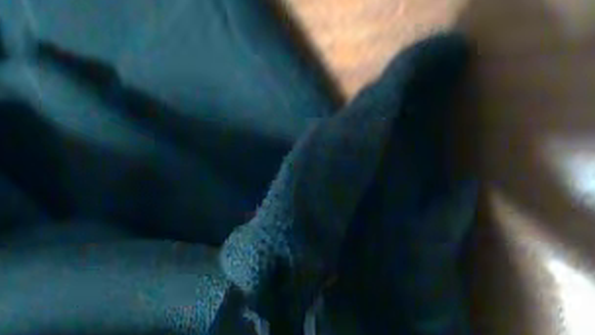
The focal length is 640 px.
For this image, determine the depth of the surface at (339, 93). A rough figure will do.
13 cm
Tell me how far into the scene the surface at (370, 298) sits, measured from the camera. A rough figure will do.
11 cm
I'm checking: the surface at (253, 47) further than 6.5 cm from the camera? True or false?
true
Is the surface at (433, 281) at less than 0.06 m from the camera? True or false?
false
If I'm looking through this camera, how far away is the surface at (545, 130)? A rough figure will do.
10 cm
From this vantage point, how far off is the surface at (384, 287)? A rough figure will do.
11 cm
